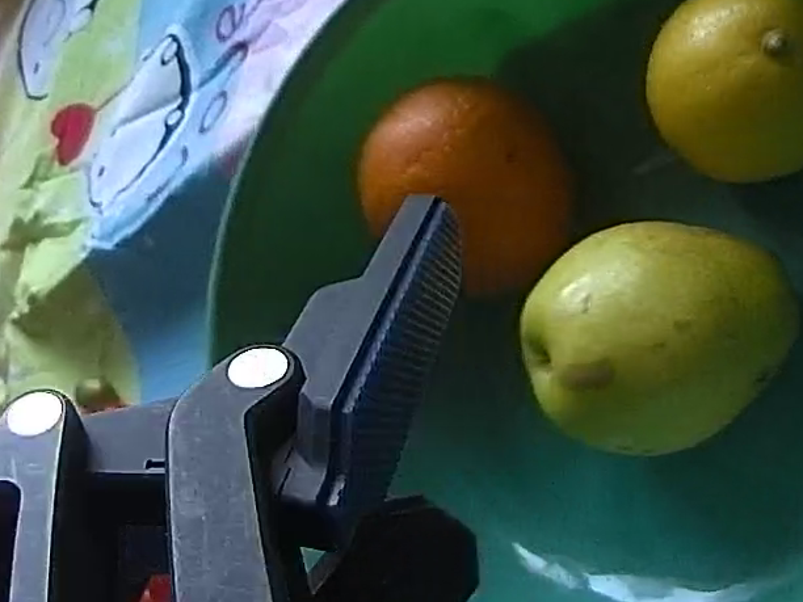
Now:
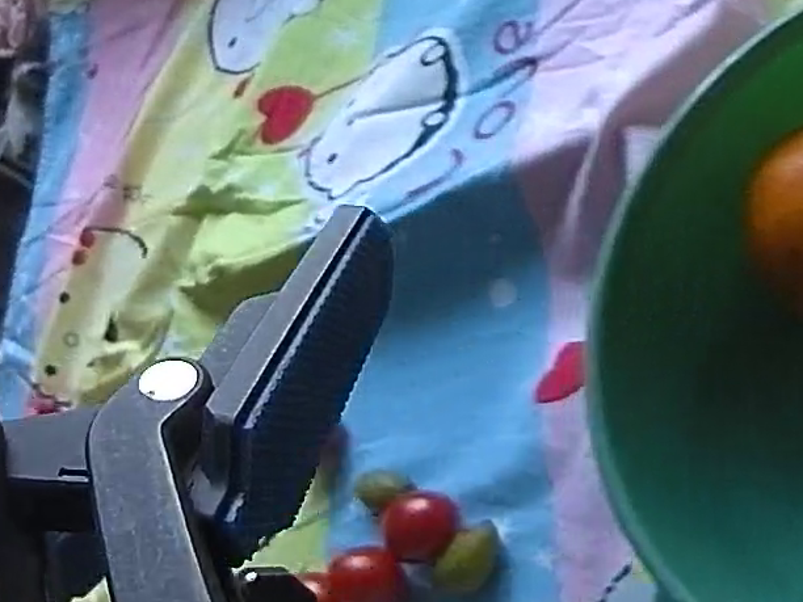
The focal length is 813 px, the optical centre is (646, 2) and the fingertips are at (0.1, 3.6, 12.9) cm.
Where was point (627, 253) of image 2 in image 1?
[239, 247]
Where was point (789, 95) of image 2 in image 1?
[396, 53]
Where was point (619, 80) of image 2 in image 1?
[291, 56]
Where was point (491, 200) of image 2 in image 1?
[206, 196]
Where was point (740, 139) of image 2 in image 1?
[349, 112]
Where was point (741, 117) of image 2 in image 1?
[349, 84]
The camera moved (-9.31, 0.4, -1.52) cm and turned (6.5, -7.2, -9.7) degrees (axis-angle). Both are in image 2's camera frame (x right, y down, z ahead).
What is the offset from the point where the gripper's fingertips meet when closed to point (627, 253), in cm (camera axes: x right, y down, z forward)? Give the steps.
In image 1: (239, 247)
Lens distortion: too large to triangulate
Depth: about 21.6 cm
Right of the camera: about -0.5 cm
Down from the camera: about 6.9 cm
Offset = (right, down, depth) - fingertips = (-0.5, 6.9, 21.6) - (0.1, 3.6, 12.9) = (-0.6, 3.3, 8.7) cm
Between the fingers? no
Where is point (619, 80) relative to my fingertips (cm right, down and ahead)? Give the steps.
In image 1: (291, 56)
Lens distortion: too large to triangulate
Depth: about 31.7 cm
Right of the camera = (x - centre x) * depth / focal length = (619 - 646) * 31.7 / 813 = -1.1 cm
Down from the camera = (y - centre y) * depth / focal length = (80 - 2) * 31.7 / 813 = 3.0 cm
Offset = (right, down, depth) - fingertips = (-1.1, 3.0, 31.7) - (0.1, 3.6, 12.9) = (-1.2, -0.6, 18.8) cm
Between the fingers? no
